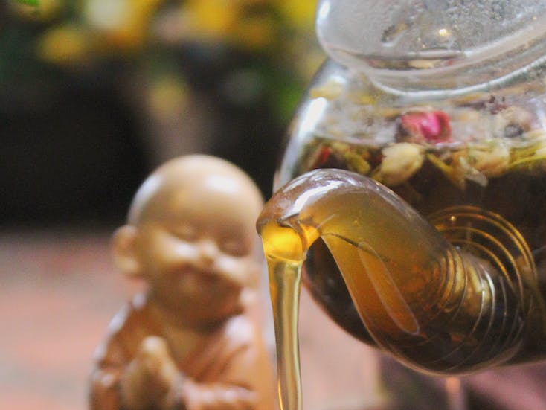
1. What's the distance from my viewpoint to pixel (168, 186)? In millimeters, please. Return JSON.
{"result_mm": 593}
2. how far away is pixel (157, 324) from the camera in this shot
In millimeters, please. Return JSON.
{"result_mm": 613}
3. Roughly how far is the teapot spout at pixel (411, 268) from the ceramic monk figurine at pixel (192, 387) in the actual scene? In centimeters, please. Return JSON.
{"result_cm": 17.3}
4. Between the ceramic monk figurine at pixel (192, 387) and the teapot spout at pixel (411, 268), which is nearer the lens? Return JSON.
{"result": "teapot spout"}
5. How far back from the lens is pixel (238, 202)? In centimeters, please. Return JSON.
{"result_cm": 59.2}
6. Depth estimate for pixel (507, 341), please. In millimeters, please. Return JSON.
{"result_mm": 475}
